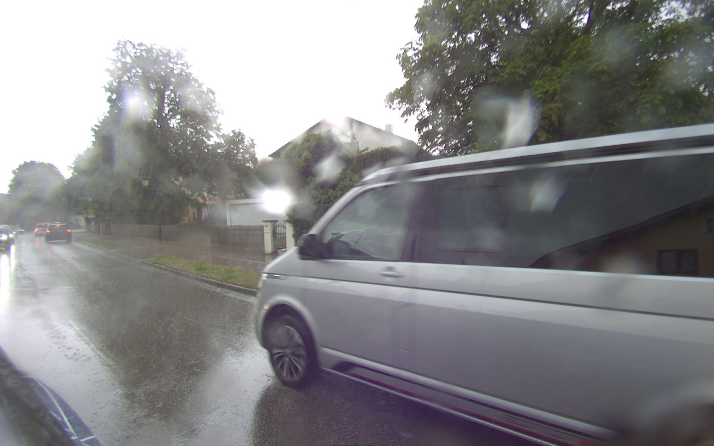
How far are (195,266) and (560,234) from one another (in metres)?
12.3

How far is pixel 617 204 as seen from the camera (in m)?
1.86

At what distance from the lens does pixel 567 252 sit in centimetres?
194

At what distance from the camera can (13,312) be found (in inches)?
261

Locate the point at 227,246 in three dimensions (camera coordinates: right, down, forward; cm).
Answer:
(-594, 117, 1781)

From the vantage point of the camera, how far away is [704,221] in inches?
62.6

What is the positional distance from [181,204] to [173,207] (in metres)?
0.71

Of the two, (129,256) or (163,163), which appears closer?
(129,256)

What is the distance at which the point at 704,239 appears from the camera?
1582mm

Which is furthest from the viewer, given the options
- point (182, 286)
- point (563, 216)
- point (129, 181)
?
point (129, 181)

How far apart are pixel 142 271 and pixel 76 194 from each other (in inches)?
1881

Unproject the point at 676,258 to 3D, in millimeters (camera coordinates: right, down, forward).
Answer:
(1454, 158, 1659)

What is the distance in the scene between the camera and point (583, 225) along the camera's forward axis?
1.89 m

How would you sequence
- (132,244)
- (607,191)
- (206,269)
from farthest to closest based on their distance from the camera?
(132,244)
(206,269)
(607,191)

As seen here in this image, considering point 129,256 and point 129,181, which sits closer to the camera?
point 129,256

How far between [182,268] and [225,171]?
2194 centimetres

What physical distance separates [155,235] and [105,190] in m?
9.28

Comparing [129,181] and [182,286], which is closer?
[182,286]

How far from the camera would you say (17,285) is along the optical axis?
979 cm

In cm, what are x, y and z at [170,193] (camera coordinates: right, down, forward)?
(-1396, -208, 2857)

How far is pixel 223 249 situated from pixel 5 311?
11541mm

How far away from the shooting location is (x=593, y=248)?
1.89m

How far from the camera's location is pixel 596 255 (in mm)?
1872
